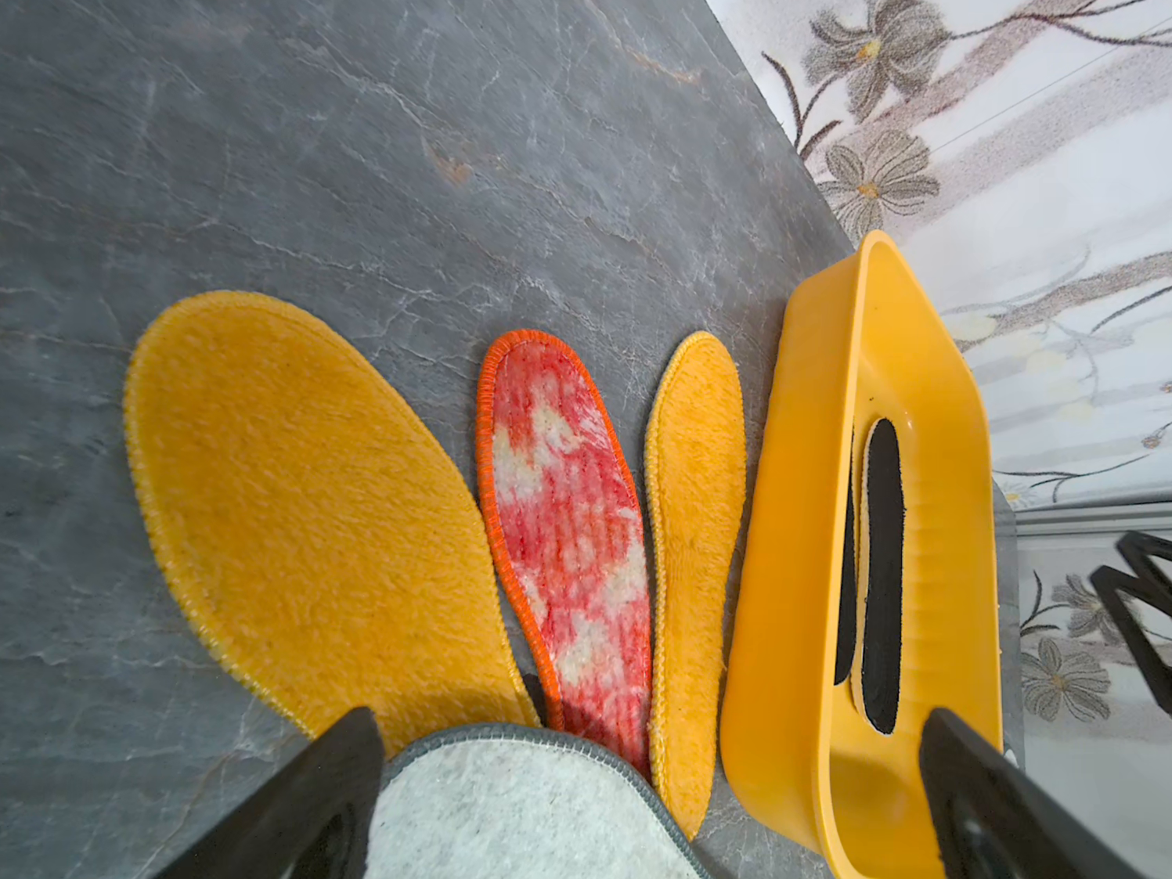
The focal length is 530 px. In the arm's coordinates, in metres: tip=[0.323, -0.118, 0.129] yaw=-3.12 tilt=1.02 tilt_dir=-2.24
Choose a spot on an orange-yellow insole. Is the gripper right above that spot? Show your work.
Orange-yellow insole: pixel (311, 516)
Where the gripper would land: (418, 673)
Gap right in the picture ≈ -0.035 m
Gap up in the picture ≈ 0.044 m
Picture right, in the arm's axes = (cos(yaw), sin(yaw)) = (cos(-3.12), sin(-3.12)) = (-1.000, -0.022)
Picture up, in the arm's axes = (-sin(yaw), cos(yaw)) = (0.022, -1.000)
Move = gap right * picture right + gap up * picture up = -0.035 * (-1.000, -0.022) + 0.044 * (0.022, -1.000) = (0.036, -0.043) m
Goal = tip + move = (0.323, -0.118) + (0.036, -0.043) = (0.359, -0.161) m
Length of the move = sqrt(0.036^2 + (-0.043)^2) = 0.056 m
Lined up (within 0.02 m)? 0.056 >= 0.02, so no
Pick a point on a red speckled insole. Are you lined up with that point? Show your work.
Red speckled insole: pixel (561, 510)
Where the gripper would land: (418, 673)
Gap right in the picture ≈ 0.053 m
Gap up in the picture ≈ 0.053 m
Picture right, in the arm's axes = (cos(yaw), sin(yaw)) = (cos(-3.12), sin(-3.12)) = (-1.000, -0.022)
Picture up, in the arm's axes = (-sin(yaw), cos(yaw)) = (0.022, -1.000)
Move = gap right * picture right + gap up * picture up = 0.053 * (-1.000, -0.022) + 0.053 * (0.022, -1.000) = (-0.052, -0.054) m
Goal = tip + move = (0.323, -0.118) + (-0.052, -0.054) = (0.271, -0.172) m
Length of the move = sqrt((-0.052)^2 + (-0.054)^2) = 0.075 m
Lined up (within 0.02 m)? 0.075 >= 0.02, so no
